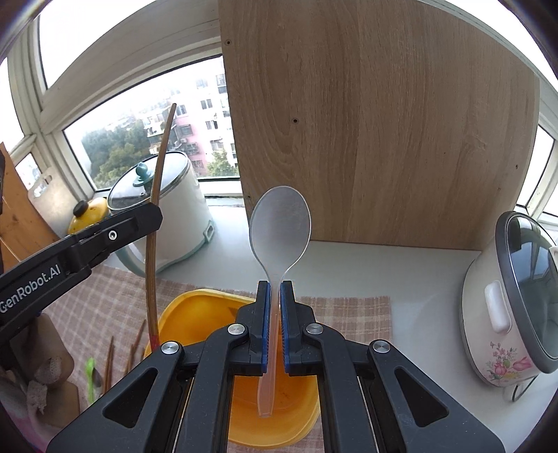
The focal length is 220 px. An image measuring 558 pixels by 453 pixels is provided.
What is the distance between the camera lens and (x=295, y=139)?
0.880 ft

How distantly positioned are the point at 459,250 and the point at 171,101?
0.674m

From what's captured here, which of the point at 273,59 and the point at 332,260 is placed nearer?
the point at 273,59

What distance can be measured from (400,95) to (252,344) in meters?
0.297

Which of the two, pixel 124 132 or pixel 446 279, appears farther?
pixel 124 132

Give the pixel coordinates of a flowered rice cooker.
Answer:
(506, 307)

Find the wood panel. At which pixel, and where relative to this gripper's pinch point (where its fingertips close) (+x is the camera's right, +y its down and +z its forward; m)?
(384, 122), offset (0.139, -0.178, 0.095)

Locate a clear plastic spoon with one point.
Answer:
[281, 227]

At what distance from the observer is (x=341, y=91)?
0.213m

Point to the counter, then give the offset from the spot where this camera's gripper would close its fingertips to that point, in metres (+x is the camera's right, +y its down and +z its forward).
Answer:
(401, 268), offset (0.214, 0.026, 0.187)

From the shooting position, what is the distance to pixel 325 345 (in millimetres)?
69

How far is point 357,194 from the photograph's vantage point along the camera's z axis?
301 millimetres

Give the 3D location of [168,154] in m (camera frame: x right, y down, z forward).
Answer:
(-0.203, -0.148, 0.357)

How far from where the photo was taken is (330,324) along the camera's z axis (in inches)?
10.73

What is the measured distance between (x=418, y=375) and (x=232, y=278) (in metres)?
0.319

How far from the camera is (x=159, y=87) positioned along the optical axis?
325 mm

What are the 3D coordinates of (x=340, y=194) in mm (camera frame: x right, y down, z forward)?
(99, -56, 309)

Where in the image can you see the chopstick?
[151,261]

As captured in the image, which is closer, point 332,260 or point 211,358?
point 211,358

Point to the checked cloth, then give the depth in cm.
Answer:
(342,314), 28.0 cm

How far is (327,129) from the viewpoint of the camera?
0.250 m

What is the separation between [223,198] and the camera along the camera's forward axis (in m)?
0.478

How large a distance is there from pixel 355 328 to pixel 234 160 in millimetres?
405
